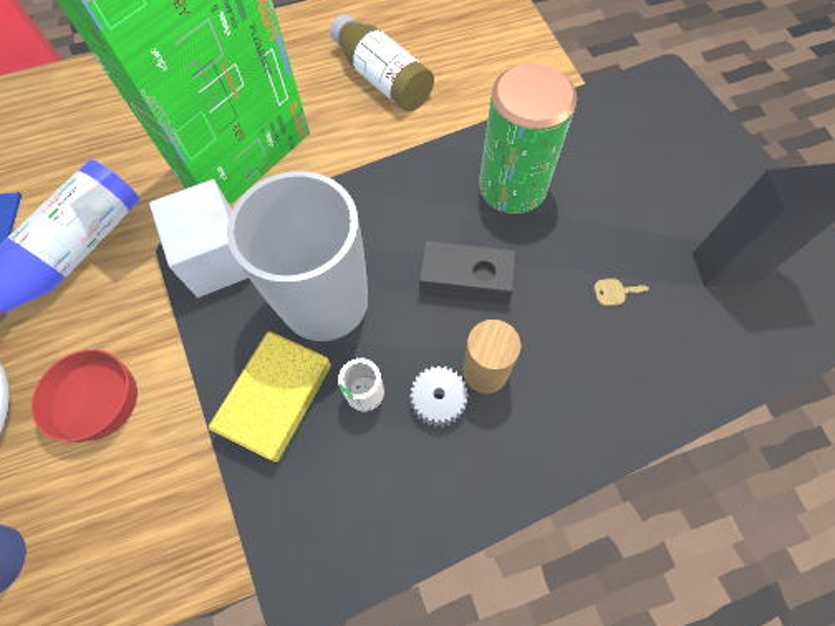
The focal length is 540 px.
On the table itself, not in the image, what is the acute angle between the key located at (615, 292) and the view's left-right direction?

Approximately 6 deg.

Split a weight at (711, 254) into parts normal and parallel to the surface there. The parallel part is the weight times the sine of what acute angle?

Approximately 90 deg.

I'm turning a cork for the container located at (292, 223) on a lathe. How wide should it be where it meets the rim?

Approximately 7.9 centimetres.

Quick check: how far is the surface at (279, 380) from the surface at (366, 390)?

Approximately 7.0 centimetres.

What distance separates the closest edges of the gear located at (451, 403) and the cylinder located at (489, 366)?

Approximately 0.4 centimetres.

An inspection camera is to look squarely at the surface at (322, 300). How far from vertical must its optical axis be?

Approximately 88 deg.

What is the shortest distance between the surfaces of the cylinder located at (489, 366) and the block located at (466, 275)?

Approximately 4.4 centimetres.

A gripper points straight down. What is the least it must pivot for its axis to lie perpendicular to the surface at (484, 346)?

Approximately 0 deg.

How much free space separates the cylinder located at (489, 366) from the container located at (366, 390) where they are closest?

Approximately 6.6 centimetres.

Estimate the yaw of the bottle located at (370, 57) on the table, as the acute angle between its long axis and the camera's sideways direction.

Approximately 48 deg.

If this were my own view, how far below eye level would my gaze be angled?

Approximately 67 deg.

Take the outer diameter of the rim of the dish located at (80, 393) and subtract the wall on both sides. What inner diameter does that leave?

Approximately 7.0 centimetres.

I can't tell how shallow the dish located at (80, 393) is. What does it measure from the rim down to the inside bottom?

Approximately 1.7 centimetres.

